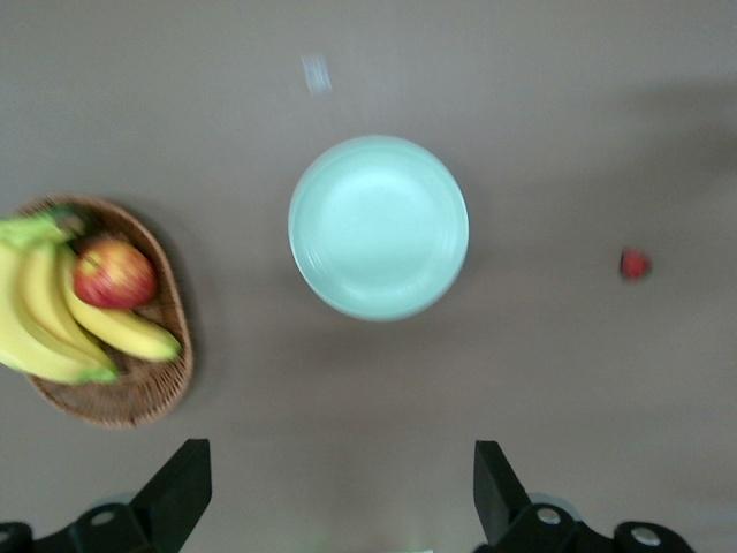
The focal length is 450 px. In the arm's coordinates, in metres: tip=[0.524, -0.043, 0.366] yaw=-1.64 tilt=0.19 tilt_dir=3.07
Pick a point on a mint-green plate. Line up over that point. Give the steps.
Mint-green plate: pixel (377, 210)
Going straight down, the gripper lands at: (362, 249)
Offset right in the picture ≈ 0.017 m
Offset up in the picture ≈ 0.045 m
Picture right, in the arm's axes = (cos(yaw), sin(yaw)) = (cos(-1.64), sin(-1.64)) = (-0.069, -0.998)
Picture up, in the arm's axes = (-sin(yaw), cos(yaw)) = (0.998, -0.069)
Move = offset right × picture right + offset up × picture up = 0.017 × (-0.069, -0.998) + 0.045 × (0.998, -0.069) = (0.044, -0.020) m
Target = tip + move = (0.524, -0.043) + (0.044, -0.020) = (0.568, -0.063) m
Distance to move = √(0.044² + (-0.020)²) = 0.048 m
Lined up to begin with (within 0.02 m)? 0.048 ≥ 0.02, so no
